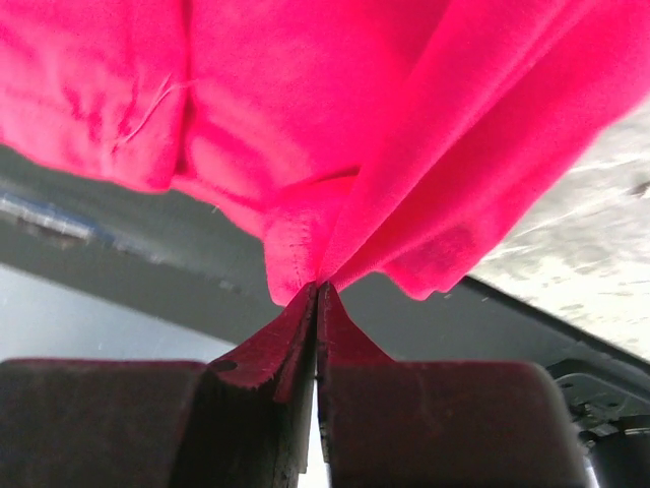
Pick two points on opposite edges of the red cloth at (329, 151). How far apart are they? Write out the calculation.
Actual size ≈ 20.8 cm
Opposite edges: (21, 151), (580, 151)
Size in pixels = 580 - 21 = 559 px
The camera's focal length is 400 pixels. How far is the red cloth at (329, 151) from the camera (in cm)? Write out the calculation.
Distance from the camera = focal length · actual size / size in pixels = 400 · 20.8 / 559 = 14.9 cm
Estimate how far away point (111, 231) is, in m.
0.186
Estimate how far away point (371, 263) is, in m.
0.156
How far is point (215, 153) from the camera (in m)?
0.144
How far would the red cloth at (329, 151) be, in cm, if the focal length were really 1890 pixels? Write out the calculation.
Distance from the camera = focal length · actual size / size in pixels = 1890 · 20.8 / 559 = 70.3 cm
